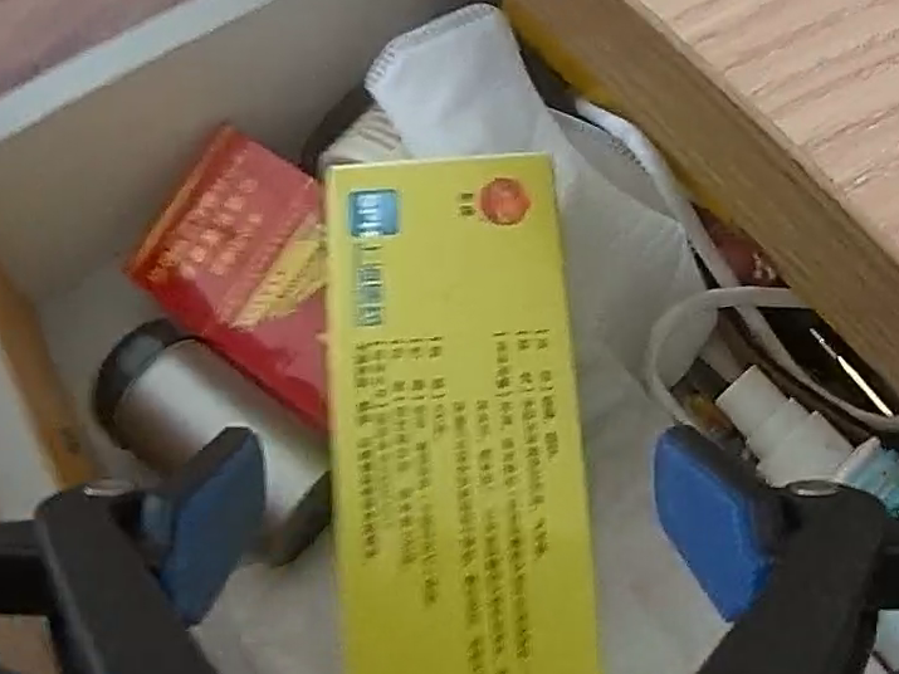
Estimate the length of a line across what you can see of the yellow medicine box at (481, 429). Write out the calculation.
Real span ≈ 5.4 cm
Edges: (330, 439), (581, 423)
Apparent span = √((581 − 330)² + (439 − 423)²) = 252 px
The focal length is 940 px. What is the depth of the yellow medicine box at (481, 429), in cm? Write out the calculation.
Depth = focal length × real span / apparent span = 940 × 5.4 / 252 = 20.1 cm
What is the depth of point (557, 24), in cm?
17.8
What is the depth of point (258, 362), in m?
0.250
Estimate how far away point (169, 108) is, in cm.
26.2
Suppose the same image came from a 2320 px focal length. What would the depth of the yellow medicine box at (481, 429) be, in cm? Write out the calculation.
Depth = focal length × real span / apparent span = 2320 × 5.4 / 252 = 49.7 cm
